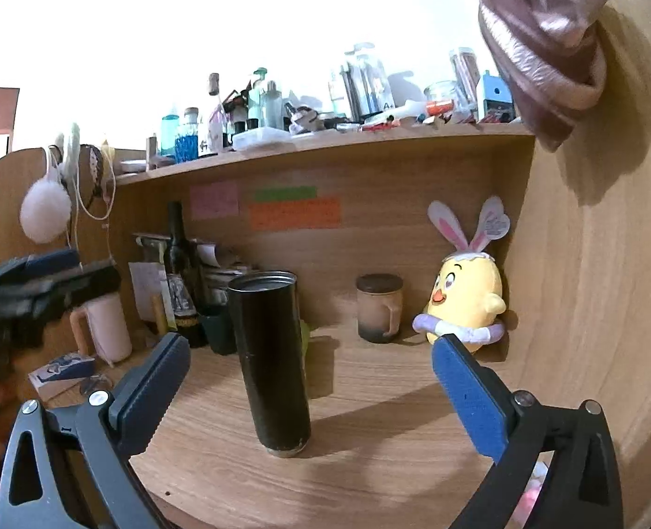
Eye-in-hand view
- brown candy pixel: Not in this picture
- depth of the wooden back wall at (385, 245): 0.578 meters
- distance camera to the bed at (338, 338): Not visible
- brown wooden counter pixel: (362, 474)
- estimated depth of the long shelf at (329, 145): 0.347 meters
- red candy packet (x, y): Not in this picture
